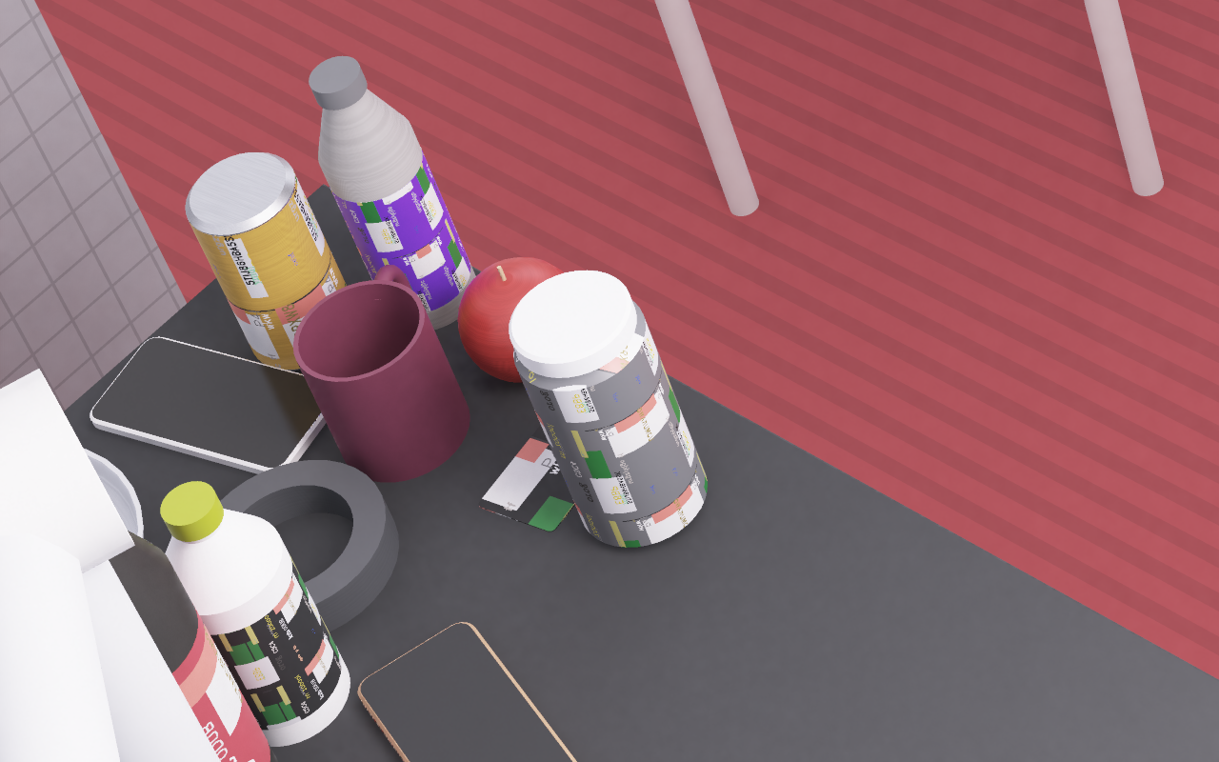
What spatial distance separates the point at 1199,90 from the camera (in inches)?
146.55

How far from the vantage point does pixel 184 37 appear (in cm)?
419.0

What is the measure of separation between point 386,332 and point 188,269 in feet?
5.41

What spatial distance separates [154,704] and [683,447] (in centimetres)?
42.1

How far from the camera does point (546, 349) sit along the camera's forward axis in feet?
6.94

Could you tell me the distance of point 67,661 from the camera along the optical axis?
68.31 inches

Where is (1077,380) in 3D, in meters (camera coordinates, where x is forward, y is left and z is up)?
(3.519, -0.403, 0.000)

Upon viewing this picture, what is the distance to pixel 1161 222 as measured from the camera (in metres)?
3.62

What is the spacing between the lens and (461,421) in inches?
90.66

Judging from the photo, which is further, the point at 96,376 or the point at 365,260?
the point at 96,376

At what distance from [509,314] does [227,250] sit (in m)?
0.17

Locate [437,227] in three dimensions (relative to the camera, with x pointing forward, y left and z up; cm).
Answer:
(233.6, 9.8, 8.8)

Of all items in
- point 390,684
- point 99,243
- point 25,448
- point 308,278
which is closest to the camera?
point 25,448

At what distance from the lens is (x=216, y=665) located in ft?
6.79

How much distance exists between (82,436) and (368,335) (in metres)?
0.20

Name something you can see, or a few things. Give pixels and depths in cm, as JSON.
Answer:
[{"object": "jar", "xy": [608, 409], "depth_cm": 213.0}, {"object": "mug", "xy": [382, 378], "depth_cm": 224.2}]

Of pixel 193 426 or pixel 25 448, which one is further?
pixel 193 426

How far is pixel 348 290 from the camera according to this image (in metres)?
2.29
